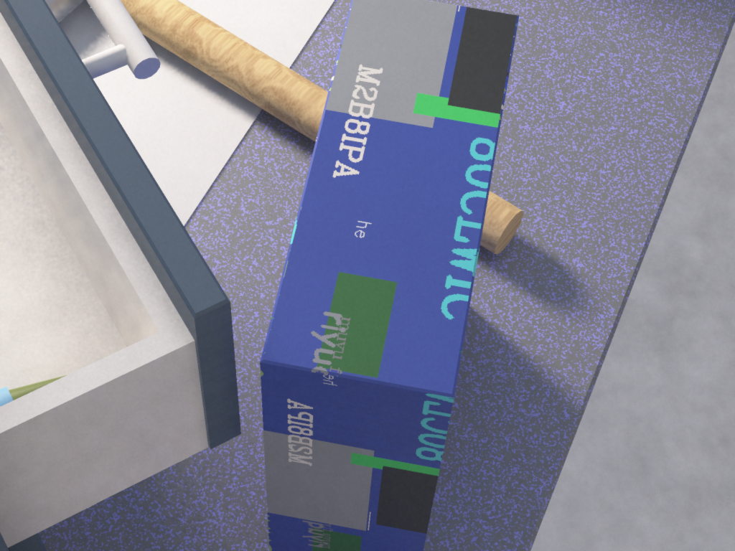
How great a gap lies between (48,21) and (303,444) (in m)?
0.165

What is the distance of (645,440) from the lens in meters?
1.711

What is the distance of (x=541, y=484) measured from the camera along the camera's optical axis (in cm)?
65.4

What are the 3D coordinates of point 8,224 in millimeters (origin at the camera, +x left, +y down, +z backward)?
(136, -19, -554)

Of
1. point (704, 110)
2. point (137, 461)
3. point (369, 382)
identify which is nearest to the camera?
point (369, 382)

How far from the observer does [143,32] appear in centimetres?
76.5

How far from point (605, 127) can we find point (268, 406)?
34.6 cm

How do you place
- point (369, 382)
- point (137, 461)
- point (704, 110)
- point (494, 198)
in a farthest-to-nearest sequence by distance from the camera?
point (704, 110)
point (494, 198)
point (137, 461)
point (369, 382)

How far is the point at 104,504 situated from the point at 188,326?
22.1cm

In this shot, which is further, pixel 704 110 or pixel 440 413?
pixel 704 110

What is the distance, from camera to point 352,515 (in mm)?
541

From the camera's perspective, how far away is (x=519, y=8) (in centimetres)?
80.0

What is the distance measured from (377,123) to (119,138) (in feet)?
0.294

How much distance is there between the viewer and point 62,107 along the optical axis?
1.573 feet

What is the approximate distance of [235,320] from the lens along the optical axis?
69.1cm

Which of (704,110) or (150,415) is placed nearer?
(150,415)

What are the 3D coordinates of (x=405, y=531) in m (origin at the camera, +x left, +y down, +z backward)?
(-0.014, 0.096, -0.545)

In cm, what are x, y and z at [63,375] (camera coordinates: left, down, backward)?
(10.9, 3.6, -52.2)

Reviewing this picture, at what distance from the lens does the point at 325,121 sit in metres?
0.498

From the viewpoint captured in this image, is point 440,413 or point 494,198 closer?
point 440,413

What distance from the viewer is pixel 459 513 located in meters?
0.645

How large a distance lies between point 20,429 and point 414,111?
171mm

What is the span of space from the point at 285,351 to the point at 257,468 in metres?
0.212
